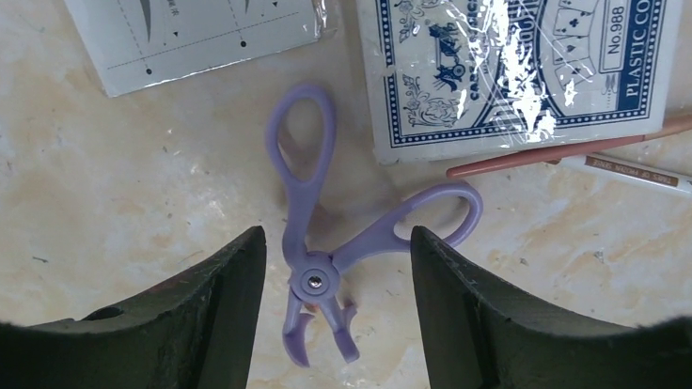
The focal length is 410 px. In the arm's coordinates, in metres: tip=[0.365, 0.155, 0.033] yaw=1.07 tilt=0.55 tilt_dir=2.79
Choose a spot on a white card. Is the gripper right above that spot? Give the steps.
White card: at (185, 6)
Going straight down, the gripper lands at: (342, 217)
Gap right in the picture ≈ -0.052 m
Gap up in the picture ≈ 0.078 m
Picture right, in the arm's axes = (cos(yaw), sin(yaw)) = (cos(1.07), sin(1.07)) = (0.480, 0.877)
Picture up, in the arm's axes = (-sin(yaw), cos(yaw)) = (-0.877, 0.480)
Move = gap right × picture right + gap up × picture up = -0.052 × (0.480, 0.877) + 0.078 × (-0.877, 0.480) = (-0.093, -0.008) m
New position = tip + move = (0.365, 0.155) + (-0.093, -0.008) = (0.272, 0.147) m
Distance to move = √((-0.093)² + (-0.008)²) = 0.093 m
Lined up (within 0.02 m)? 0.093 ≥ 0.02, so no
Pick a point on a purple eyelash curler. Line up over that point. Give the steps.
Purple eyelash curler: at (312, 280)
Going straight down, the gripper lands at: (342, 217)
Gap right in the picture ≈ -0.009 m
Gap up in the picture ≈ -0.019 m
Picture right, in the arm's axes = (cos(yaw), sin(yaw)) = (cos(1.07), sin(1.07)) = (0.480, 0.877)
Picture up, in the arm's axes = (-sin(yaw), cos(yaw)) = (-0.877, 0.480)
Move = gap right × picture right + gap up × picture up = -0.009 × (0.480, 0.877) + (-0.019) × (-0.877, 0.480) = (0.012, -0.017) m
New position = tip + move = (0.365, 0.155) + (0.012, -0.017) = (0.377, 0.138) m
Distance to move = √(0.012² + (-0.017)²) = 0.021 m
Lined up before the move (within 0.02 m)? 0.021 ≥ 0.02, so no
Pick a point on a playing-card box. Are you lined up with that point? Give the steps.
Playing-card box: at (514, 43)
Going straight down, the gripper lands at: (342, 217)
Gap right in the picture ≈ 0.052 m
Gap up in the picture ≈ 0.067 m
Picture right, in the arm's axes = (cos(yaw), sin(yaw)) = (cos(1.07), sin(1.07)) = (0.480, 0.877)
Picture up, in the arm's axes = (-sin(yaw), cos(yaw)) = (-0.877, 0.480)
Move = gap right × picture right + gap up × picture up = 0.052 × (0.480, 0.877) + 0.067 × (-0.877, 0.480) = (-0.034, 0.078) m
New position = tip + move = (0.365, 0.155) + (-0.034, 0.078) = (0.331, 0.233) m
Distance to move = √((-0.034)² + 0.078²) = 0.085 m
Lined up (within 0.02 m)? 0.085 ≥ 0.02, so no
